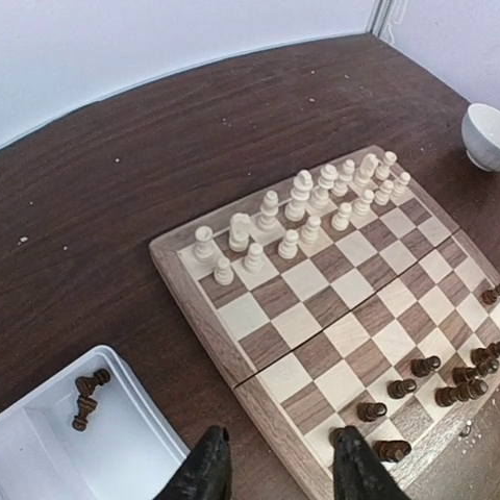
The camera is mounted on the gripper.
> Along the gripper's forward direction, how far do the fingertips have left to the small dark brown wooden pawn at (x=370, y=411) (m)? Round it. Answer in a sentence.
The axial distance from the jaws to the small dark brown wooden pawn at (x=370, y=411) is 0.10 m.
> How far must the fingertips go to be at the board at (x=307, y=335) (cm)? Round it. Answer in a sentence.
Right now, the board at (x=307, y=335) is 18 cm from the gripper tips.
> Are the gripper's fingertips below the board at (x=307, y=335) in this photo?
Yes.
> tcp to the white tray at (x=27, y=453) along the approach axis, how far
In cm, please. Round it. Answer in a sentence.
Along the tool axis, the white tray at (x=27, y=453) sits beyond the tool tip by 5 cm.
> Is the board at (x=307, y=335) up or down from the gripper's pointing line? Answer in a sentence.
In the tool frame, the vertical direction toward the board at (x=307, y=335) is down.
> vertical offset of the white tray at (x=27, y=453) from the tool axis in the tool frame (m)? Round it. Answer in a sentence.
The up/down move of the end effector in its own frame that lines it up with the white tray at (x=27, y=453) is 0.14 m down.
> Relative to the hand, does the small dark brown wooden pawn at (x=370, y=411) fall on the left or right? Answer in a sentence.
The small dark brown wooden pawn at (x=370, y=411) is positioned to the gripper's right.
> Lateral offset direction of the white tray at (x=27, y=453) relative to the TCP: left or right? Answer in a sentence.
With the gripper as reference, the white tray at (x=27, y=453) sits to the left.
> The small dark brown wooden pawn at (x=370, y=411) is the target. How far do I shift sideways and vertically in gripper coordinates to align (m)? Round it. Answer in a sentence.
The sideways and vertical offset from the gripper's axis to the small dark brown wooden pawn at (x=370, y=411) is 0.06 m right and 0.10 m down.
